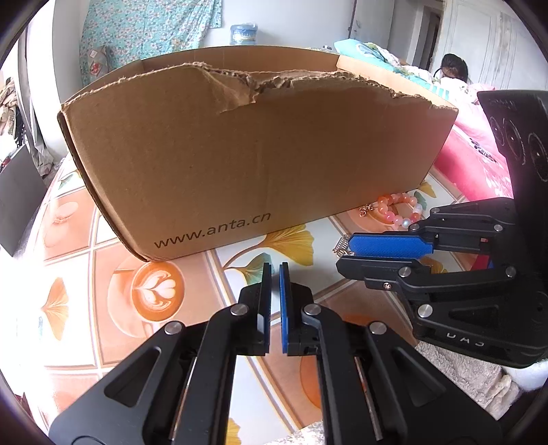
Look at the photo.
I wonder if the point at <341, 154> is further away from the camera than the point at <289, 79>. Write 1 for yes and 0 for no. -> 1
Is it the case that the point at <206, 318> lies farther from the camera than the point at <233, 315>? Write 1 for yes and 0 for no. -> 1
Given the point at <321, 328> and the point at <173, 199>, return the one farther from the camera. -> the point at <173, 199>
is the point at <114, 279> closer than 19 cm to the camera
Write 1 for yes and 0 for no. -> 1
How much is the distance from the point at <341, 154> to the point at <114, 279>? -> 17.9 cm
